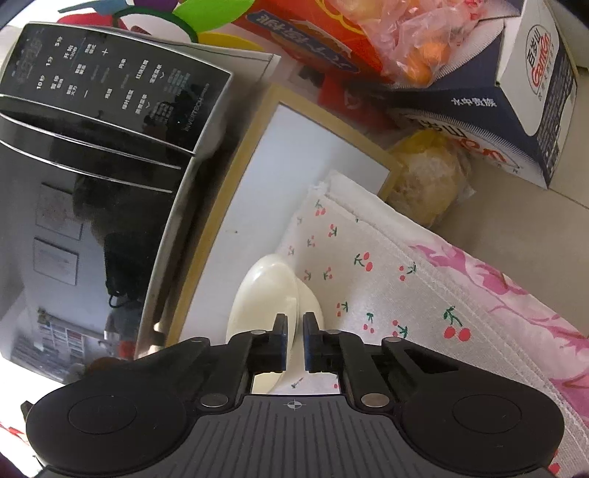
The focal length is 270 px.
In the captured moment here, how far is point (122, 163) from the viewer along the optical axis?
0.18m

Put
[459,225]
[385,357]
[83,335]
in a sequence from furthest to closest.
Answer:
1. [459,225]
2. [83,335]
3. [385,357]

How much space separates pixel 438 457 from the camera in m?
0.04

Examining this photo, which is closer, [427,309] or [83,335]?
[427,309]

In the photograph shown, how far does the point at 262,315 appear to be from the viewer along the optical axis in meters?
0.18

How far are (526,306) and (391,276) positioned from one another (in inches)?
3.04

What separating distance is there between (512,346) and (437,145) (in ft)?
1.32

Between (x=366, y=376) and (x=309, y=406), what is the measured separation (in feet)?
0.06

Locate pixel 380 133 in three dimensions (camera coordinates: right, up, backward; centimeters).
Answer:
(16.2, 23.3, -47.7)

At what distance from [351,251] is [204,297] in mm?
200

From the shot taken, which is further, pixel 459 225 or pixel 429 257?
pixel 459 225

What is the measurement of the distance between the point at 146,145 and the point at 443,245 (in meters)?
0.22

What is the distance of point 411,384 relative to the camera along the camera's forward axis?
0.200 ft

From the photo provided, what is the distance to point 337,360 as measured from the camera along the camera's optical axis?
3.51 inches

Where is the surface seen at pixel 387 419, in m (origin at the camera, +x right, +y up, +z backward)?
(0.019, -0.035, -0.048)

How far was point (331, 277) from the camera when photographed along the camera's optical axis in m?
0.20

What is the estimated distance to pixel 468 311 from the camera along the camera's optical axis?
0.10 metres

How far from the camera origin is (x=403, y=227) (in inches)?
6.24

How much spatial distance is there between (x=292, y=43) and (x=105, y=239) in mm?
384

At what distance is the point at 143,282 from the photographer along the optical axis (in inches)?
9.19

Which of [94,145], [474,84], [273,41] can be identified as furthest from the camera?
[273,41]

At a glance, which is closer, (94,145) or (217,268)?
(94,145)

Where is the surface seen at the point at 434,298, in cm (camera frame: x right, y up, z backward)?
(6.7, -2.2, -11.9)
